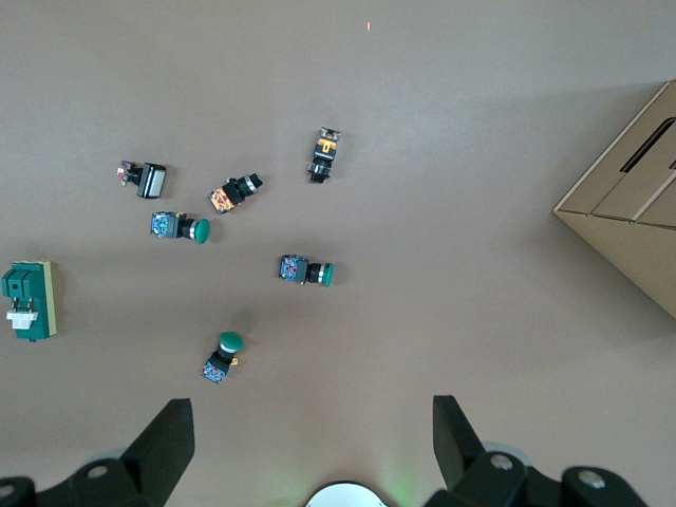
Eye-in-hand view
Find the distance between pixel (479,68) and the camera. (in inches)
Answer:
23.0
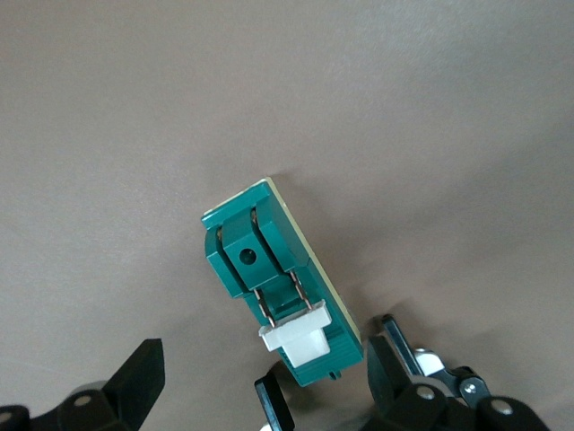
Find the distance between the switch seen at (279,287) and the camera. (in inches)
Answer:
7.6
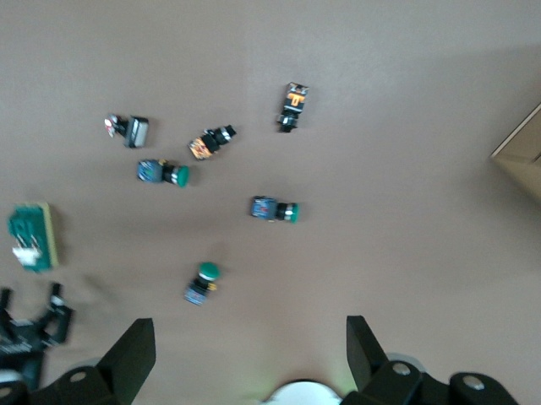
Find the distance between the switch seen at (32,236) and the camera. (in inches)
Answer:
21.7
